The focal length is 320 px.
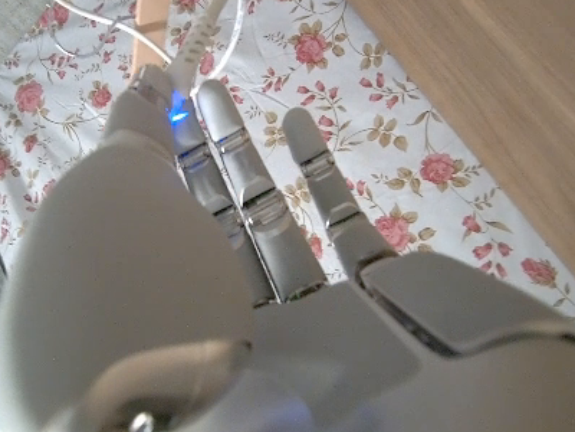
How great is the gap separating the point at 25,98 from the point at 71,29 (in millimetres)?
191

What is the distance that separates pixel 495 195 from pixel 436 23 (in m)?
0.25

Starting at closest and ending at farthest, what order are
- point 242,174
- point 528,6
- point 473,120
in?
1. point 242,174
2. point 528,6
3. point 473,120

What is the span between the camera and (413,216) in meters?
0.56

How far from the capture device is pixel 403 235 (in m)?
0.56

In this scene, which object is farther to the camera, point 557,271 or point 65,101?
point 65,101

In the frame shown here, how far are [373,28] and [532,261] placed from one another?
0.41 m

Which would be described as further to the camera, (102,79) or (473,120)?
(102,79)

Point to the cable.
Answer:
[209,16]

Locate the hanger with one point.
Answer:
(151, 9)

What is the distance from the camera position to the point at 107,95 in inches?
25.35

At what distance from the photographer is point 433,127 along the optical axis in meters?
0.58

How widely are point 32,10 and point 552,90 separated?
1127 mm

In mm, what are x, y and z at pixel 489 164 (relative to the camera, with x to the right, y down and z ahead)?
(285, -68, 556)

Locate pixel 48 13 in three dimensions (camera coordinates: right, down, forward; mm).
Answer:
(-595, -469, 699)

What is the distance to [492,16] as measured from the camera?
0.41 metres

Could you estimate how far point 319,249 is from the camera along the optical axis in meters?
0.56

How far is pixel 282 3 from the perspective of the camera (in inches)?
25.02

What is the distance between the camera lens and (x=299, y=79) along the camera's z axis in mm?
610
